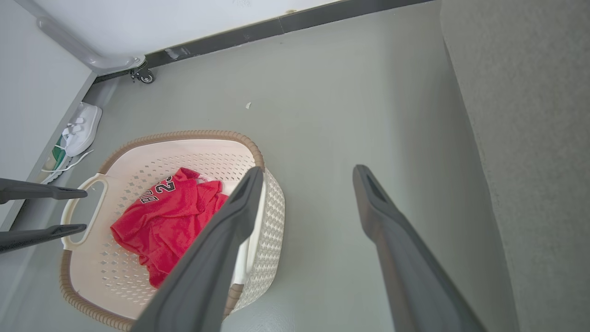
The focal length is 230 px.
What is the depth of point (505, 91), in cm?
17.2
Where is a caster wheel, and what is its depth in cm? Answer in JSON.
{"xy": [148, 79], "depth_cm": 67.4}
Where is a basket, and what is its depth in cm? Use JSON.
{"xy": [105, 286], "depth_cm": 29.5}
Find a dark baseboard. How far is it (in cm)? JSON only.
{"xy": [215, 40], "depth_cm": 62.3}
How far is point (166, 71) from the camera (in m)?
0.685
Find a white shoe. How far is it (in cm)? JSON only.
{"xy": [79, 134], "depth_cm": 62.6}
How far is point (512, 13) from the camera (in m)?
0.157
